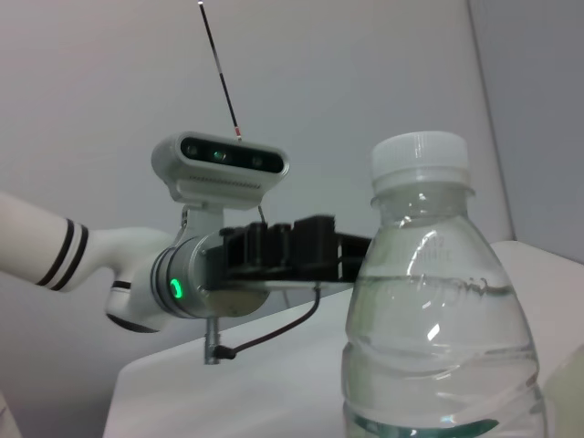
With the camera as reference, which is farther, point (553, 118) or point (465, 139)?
point (465, 139)

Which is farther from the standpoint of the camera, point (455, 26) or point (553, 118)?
point (455, 26)

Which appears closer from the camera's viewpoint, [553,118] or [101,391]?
[553,118]

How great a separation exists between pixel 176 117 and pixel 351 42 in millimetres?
257

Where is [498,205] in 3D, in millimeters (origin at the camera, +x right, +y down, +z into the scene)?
(295, -22, 819)

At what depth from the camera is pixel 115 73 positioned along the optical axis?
714mm

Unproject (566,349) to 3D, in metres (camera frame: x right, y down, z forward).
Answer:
(0.251, 0.121, 0.523)

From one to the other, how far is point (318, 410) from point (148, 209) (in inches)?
14.48

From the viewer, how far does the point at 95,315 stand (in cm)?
75.3

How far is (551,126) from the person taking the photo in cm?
66.2

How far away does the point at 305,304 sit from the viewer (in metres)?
0.81

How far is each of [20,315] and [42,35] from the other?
14.24 inches

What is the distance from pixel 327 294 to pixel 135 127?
352 millimetres

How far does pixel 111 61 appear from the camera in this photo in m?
0.71

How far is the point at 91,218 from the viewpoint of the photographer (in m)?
0.74

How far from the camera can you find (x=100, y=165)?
2.388ft

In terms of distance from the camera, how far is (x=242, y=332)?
0.75 m

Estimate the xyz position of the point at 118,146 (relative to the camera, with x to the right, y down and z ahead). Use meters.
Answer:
(-0.236, -0.097, 0.728)

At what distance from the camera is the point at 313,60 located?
2.469 ft

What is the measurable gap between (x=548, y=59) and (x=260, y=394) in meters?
0.49

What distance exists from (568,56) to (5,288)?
0.73m
